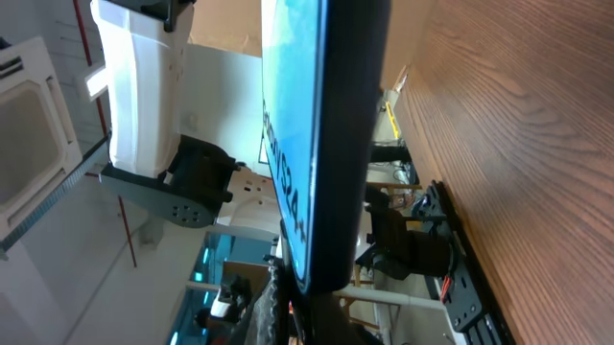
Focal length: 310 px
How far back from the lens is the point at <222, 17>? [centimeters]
Estimated at 85.7 cm.
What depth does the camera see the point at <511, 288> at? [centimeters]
Close to 36.1 cm.
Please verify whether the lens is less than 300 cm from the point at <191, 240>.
No.
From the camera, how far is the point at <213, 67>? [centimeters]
It's 413.9 cm away.
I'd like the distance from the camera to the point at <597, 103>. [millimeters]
Approximately 307 mm.
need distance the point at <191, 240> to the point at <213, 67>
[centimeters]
They're about 295.7 cm apart.
